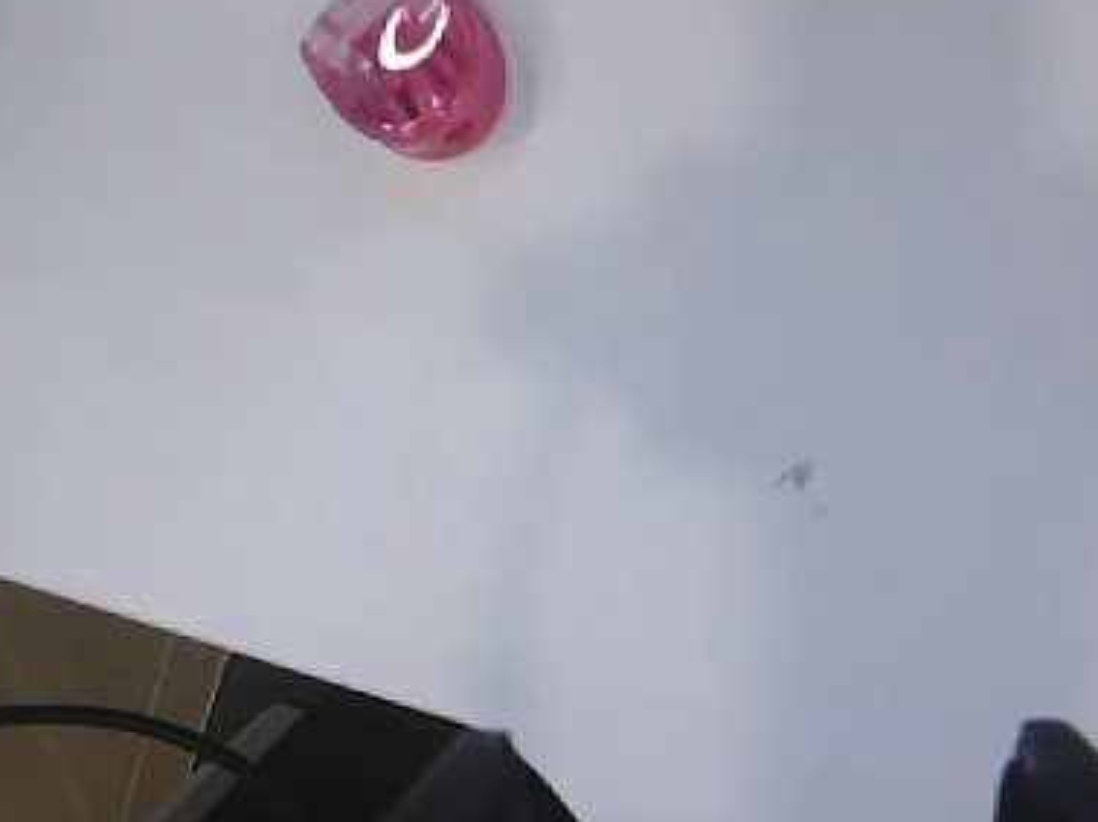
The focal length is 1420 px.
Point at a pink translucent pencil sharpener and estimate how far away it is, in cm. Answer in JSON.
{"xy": [405, 56], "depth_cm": 30.0}
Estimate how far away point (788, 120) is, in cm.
30.5
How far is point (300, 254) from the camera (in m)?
0.33
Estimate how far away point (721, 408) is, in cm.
30.7
